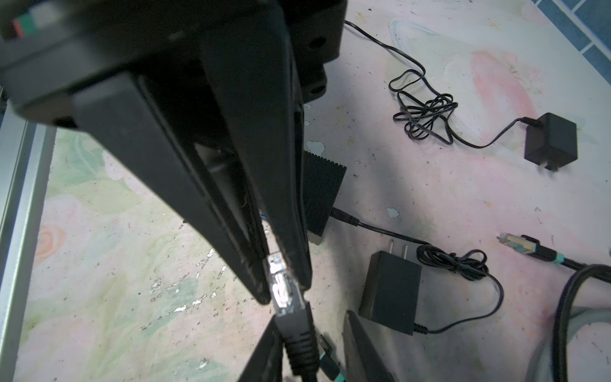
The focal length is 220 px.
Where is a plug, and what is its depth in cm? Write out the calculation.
Location: (550, 147)
Edge pixels: (549, 169), (554, 114)
Size in the image = √((554 − 549)² + (169 − 114)²) = 55 px
Real size ≈ 5.9 cm
Distance = focal length × real size ÷ size in the image = 220 × 5.9 ÷ 55 = 23.6 cm
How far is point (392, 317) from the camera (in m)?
0.156
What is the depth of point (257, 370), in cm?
6.4
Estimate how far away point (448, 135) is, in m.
0.253
